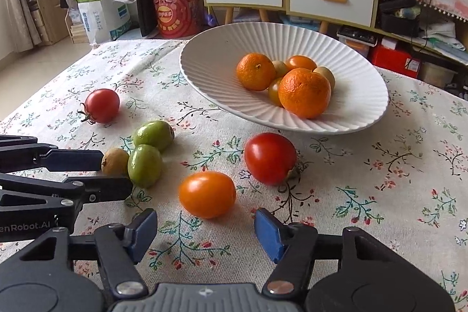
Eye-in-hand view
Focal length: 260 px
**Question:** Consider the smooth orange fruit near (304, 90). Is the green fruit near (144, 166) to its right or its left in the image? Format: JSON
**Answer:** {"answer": "left"}

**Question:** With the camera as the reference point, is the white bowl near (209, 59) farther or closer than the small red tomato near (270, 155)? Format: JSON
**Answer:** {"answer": "farther"}

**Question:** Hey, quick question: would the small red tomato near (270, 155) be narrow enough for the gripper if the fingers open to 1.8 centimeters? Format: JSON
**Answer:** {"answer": false}

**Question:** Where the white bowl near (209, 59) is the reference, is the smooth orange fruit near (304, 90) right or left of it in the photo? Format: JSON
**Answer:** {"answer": "right"}

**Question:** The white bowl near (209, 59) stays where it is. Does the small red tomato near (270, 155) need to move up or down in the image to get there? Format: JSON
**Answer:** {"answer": "up"}

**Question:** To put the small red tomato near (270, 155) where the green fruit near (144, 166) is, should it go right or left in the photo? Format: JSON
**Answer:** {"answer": "left"}

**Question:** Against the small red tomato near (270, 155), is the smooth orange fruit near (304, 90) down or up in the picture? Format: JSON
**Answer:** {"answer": "up"}

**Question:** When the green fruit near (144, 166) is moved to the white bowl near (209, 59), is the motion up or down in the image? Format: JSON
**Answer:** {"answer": "up"}

